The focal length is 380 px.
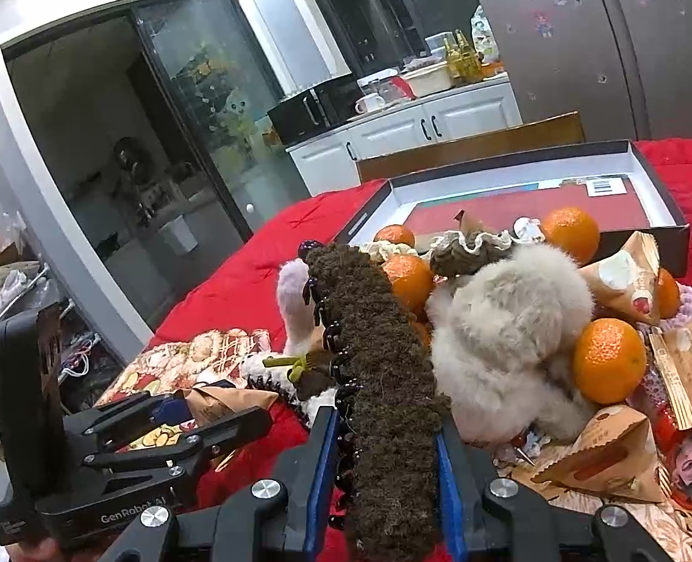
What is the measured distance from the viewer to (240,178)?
6.656ft

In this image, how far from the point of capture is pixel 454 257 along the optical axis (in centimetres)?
17.9

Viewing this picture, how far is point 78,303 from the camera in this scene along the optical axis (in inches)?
49.65

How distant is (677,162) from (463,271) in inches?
14.33

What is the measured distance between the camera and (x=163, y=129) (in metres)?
3.298

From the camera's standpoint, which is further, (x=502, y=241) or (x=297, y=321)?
(x=297, y=321)

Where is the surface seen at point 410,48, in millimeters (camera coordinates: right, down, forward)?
(332, -1369, 1864)

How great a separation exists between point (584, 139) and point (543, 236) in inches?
20.95

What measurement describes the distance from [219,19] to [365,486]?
2622 mm

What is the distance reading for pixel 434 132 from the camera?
5.455 ft

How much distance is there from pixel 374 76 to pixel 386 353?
217.1cm

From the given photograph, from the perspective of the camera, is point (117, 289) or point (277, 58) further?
point (277, 58)

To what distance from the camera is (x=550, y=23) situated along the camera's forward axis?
81.6 cm

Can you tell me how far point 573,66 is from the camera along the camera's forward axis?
2.830 ft

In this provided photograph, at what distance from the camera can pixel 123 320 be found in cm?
135.1

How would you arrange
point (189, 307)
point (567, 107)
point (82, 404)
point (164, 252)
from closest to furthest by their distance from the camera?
point (189, 307), point (567, 107), point (82, 404), point (164, 252)

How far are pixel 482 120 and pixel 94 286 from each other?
179.1cm

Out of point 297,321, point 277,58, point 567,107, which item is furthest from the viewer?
point 277,58

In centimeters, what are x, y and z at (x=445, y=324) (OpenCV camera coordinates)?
(4.1, 1.8, 15.2)

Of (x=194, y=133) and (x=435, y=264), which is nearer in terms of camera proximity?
(x=435, y=264)

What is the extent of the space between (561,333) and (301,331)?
14.9 cm

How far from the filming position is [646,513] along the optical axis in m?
0.092

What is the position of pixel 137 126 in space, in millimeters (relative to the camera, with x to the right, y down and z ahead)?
(-2196, -1657, 3257)
